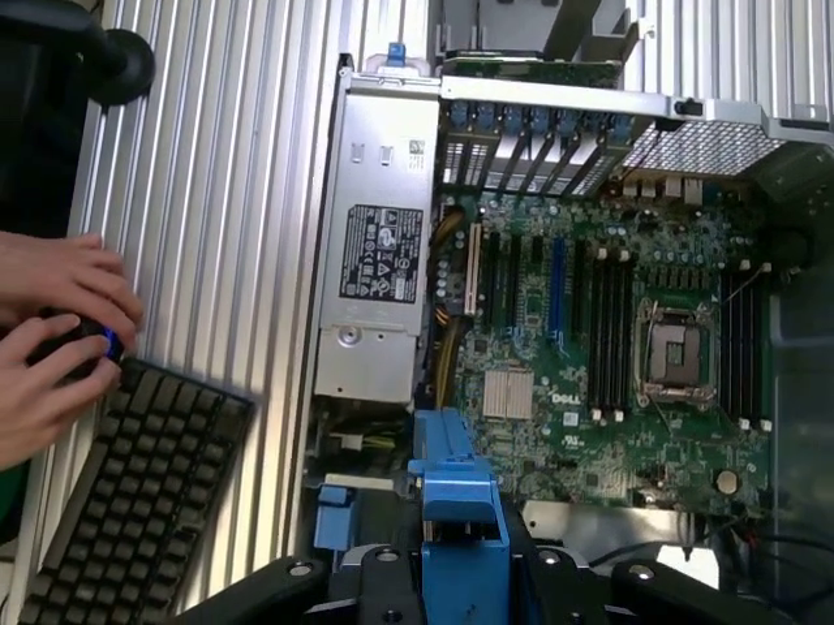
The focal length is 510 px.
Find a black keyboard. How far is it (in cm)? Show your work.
Position in the image: (132, 482)
Opposite edges: (76, 488), (197, 538)
Size in the image = √((197 − 76)² + (538 − 488)²) = 131 px
Real size ≈ 11.9 cm
Depth = focal length × real size / size in the image = 510 × 11.9 / 131 = 46.3 cm
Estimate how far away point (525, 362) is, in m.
0.478
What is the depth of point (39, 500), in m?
0.480
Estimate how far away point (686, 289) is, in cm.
48.7
